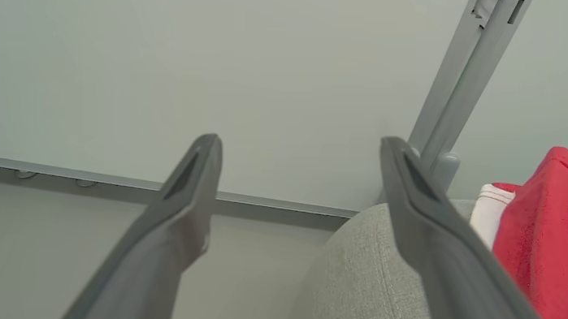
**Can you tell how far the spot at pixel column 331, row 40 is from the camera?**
approx. 54.2 centimeters

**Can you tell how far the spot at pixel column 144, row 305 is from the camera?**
approx. 6.9 centimeters

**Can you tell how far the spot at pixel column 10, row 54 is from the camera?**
approx. 55.6 centimeters

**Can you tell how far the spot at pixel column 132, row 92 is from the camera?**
approx. 59.4 centimeters

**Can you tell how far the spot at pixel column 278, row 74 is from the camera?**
approx. 57.3 centimeters

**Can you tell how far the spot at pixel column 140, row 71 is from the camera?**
approx. 57.1 centimeters

